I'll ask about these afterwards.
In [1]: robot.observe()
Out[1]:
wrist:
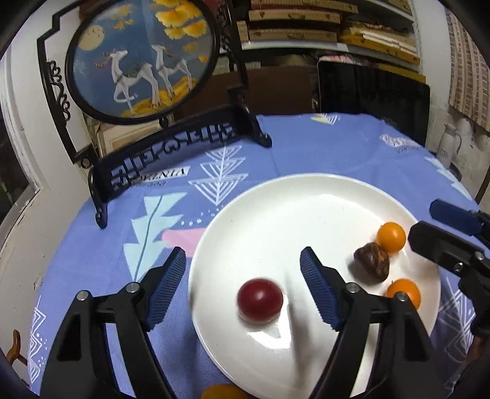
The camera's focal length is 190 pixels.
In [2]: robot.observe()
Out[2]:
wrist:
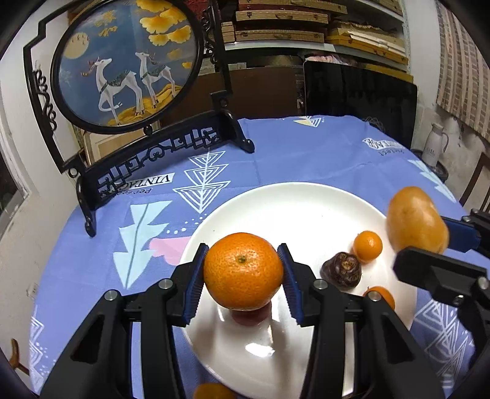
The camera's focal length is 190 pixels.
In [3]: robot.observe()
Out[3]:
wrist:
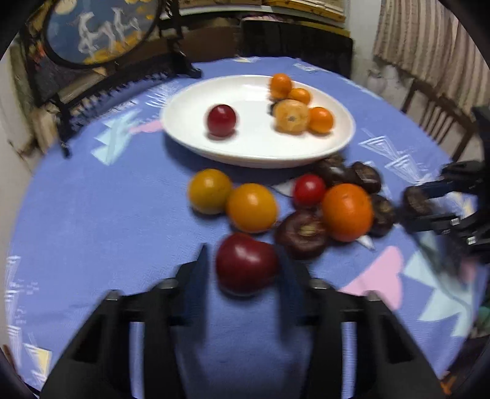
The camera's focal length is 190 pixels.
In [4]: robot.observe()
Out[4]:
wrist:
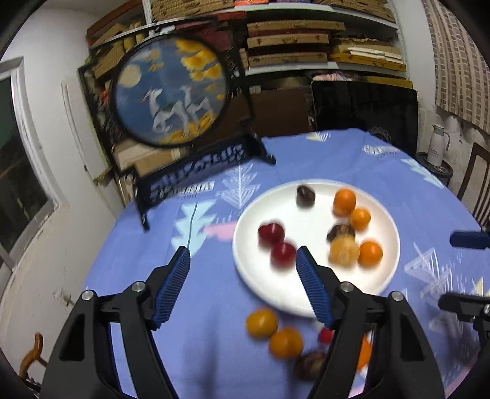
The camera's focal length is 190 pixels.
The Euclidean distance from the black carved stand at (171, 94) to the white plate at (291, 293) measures 0.457 meters.
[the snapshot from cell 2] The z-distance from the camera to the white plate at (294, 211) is 0.245 meters.
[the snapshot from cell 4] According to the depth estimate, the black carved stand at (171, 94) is 0.368 meters from the camera.
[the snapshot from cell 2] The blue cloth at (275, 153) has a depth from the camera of 0.388 meters.
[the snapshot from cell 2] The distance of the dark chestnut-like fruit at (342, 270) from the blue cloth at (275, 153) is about 0.287 meters.
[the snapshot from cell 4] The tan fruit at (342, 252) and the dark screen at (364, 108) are 1.219 meters apart.
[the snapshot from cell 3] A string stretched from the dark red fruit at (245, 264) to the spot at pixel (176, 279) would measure 0.038 meters.
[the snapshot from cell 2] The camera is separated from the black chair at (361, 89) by 0.823 meters.
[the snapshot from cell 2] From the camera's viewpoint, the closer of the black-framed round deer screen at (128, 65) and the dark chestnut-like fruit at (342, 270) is the dark chestnut-like fruit.
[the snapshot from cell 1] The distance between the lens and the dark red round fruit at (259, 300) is 0.125 meters.
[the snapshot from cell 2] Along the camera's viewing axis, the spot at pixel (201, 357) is 0.109 meters out.
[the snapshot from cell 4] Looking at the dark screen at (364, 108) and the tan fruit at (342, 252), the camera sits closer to the tan fruit.
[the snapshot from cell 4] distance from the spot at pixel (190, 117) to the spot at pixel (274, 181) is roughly 0.261 meters
